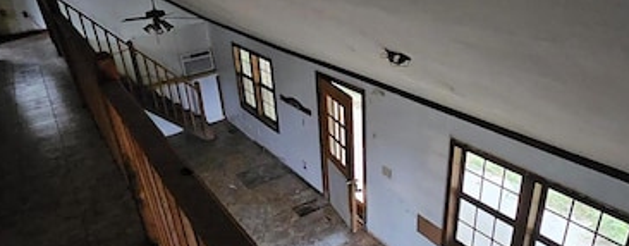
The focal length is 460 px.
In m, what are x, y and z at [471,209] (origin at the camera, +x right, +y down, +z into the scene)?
(1.46, 0.80, 4.25)

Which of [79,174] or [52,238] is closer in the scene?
[52,238]

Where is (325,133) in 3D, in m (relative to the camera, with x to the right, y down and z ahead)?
(0.15, 0.14, 6.09)

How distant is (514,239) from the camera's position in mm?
3860

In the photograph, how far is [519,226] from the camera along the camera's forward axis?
3.77 meters

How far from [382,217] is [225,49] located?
4072mm

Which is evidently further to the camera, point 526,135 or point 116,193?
point 526,135

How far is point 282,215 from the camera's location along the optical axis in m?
6.35

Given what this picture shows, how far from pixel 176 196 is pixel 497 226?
12.1 ft

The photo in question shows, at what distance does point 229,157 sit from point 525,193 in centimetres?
525

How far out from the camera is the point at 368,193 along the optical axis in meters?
5.60

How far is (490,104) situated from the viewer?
2.83 metres

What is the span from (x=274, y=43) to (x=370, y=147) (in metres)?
1.90

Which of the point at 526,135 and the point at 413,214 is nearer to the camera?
the point at 526,135

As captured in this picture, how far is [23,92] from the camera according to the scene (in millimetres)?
4314

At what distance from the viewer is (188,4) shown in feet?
20.1

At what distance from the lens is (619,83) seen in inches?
57.1

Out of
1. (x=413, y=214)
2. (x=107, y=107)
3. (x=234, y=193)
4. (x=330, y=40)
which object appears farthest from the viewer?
(x=234, y=193)

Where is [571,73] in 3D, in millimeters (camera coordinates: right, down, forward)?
(857, -165, 1546)

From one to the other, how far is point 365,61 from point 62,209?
2.25m

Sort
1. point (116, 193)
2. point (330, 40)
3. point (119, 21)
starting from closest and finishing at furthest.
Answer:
point (116, 193) < point (330, 40) < point (119, 21)

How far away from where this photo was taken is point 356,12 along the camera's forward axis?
6.67 ft

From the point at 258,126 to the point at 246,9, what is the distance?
430 cm
